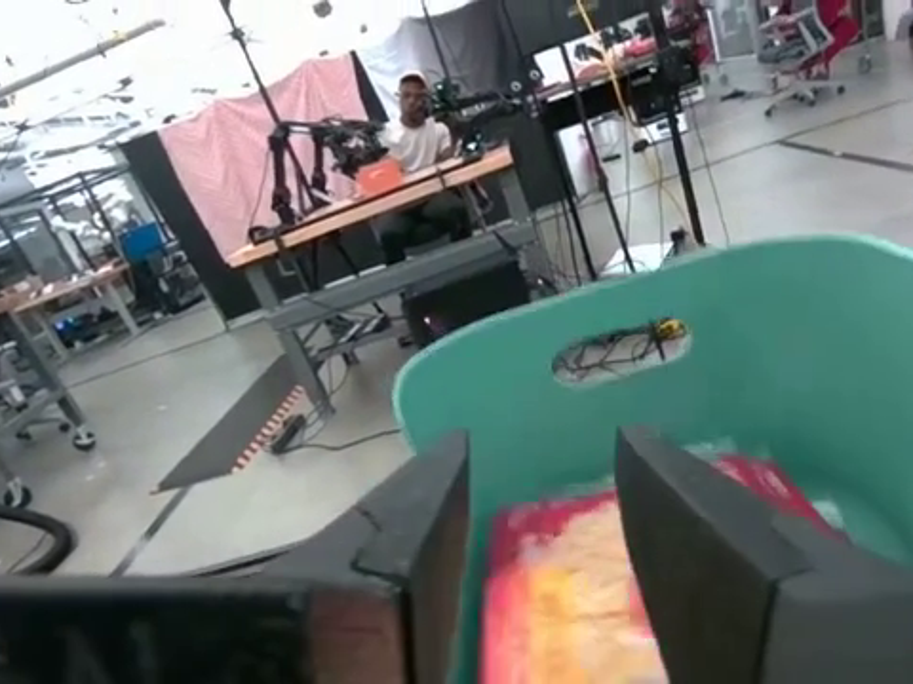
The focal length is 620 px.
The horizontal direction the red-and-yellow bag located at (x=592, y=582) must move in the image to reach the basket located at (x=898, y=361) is right.
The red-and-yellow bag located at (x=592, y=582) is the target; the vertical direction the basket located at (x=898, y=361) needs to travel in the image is down.
